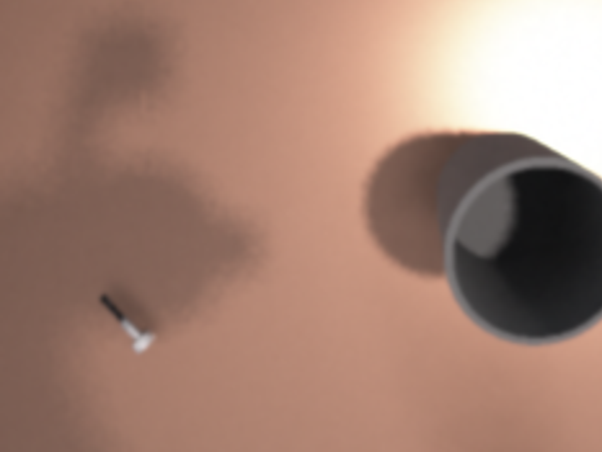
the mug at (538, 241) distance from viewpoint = 11.1 inches
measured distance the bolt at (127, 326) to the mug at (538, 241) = 8.9 inches
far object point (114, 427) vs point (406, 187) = point (114, 427)
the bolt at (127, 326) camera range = 13.0 inches
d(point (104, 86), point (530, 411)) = 11.6 inches
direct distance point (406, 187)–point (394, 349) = 3.5 inches
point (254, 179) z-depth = 12.0 inches
